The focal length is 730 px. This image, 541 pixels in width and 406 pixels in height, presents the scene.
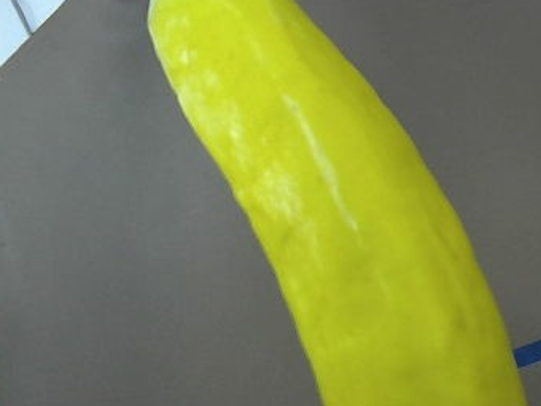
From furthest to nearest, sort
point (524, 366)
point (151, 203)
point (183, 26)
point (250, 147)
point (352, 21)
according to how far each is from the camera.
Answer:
1. point (151, 203)
2. point (352, 21)
3. point (524, 366)
4. point (183, 26)
5. point (250, 147)

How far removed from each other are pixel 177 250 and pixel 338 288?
401 mm

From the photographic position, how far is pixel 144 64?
55.2cm

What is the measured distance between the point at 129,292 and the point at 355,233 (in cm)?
44.5

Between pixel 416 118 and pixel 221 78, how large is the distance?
0.867 ft

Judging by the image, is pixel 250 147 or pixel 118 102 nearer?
pixel 250 147

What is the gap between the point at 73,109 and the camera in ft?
1.970

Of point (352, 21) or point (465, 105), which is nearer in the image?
point (465, 105)

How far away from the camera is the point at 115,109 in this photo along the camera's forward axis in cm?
57.1

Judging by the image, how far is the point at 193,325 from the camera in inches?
20.88

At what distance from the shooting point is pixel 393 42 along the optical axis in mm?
424

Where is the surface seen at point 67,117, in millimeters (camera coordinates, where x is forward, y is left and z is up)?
(606, 160, 69)

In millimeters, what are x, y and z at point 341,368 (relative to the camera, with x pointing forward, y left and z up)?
(145, -14, -32)

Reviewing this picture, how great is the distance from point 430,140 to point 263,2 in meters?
0.254

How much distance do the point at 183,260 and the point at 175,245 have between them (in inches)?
0.48

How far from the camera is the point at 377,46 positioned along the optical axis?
1.412 ft

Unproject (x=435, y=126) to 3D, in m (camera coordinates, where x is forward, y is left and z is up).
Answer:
(0.410, -0.094, 0.043)

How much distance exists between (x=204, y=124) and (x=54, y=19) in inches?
19.05

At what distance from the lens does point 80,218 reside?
60.0cm

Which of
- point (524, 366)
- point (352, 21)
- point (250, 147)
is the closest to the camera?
point (250, 147)

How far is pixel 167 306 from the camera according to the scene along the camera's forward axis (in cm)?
54.5

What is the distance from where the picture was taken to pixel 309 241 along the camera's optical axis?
0.149 meters

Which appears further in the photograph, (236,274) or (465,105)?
(236,274)
